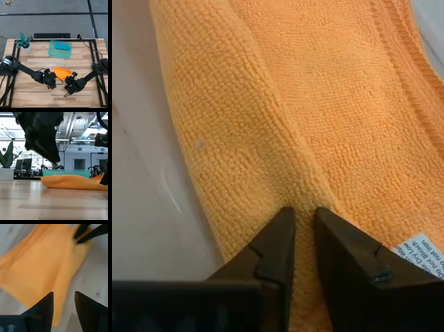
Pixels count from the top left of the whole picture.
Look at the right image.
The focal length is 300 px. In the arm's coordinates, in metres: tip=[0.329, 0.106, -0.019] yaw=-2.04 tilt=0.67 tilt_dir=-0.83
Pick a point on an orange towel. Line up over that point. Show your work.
Orange towel: pixel (301, 198)
Going straight down, the gripper lands at: (300, 219)
Offset right in the picture ≈ -0.003 m
Offset up in the picture ≈ 0.006 m
Picture right, in the arm's axes = (cos(yaw), sin(yaw)) = (cos(-2.04), sin(-2.04)) = (-0.452, -0.892)
Picture up, in the arm's axes = (-sin(yaw), cos(yaw)) = (0.892, -0.452)
Move = offset right × picture right + offset up × picture up = -0.003 × (-0.452, -0.892) + 0.006 × (0.892, -0.452) = (0.007, 0.000) m
Target = tip + move = (0.329, 0.106) + (0.007, 0.000) = (0.336, 0.106) m
Distance to move = √(0.007² + 0.000²) = 0.007 m
Lined up before the move (within 0.02 m)? 0.007 < 0.02, so yes
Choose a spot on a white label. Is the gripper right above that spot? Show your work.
White label: pixel (428, 256)
Going straight down, the gripper lands at: (300, 219)
Offset right in the picture ≈ 0.052 m
Offset up in the picture ≈ -0.014 m
Picture right, in the arm's axes = (cos(yaw), sin(yaw)) = (cos(-2.04), sin(-2.04)) = (-0.452, -0.892)
Picture up, in the arm's axes = (-sin(yaw), cos(yaw)) = (0.892, -0.452)
Move = offset right × picture right + offset up × picture up = 0.052 × (-0.452, -0.892) + (-0.014) × (0.892, -0.452) = (-0.036, -0.040) m
Target = tip + move = (0.329, 0.106) + (-0.036, -0.040) = (0.293, 0.066) m
Distance to move = √((-0.036)² + (-0.040)²) = 0.054 m
Lined up (within 0.02 m)? 0.054 ≥ 0.02, so no
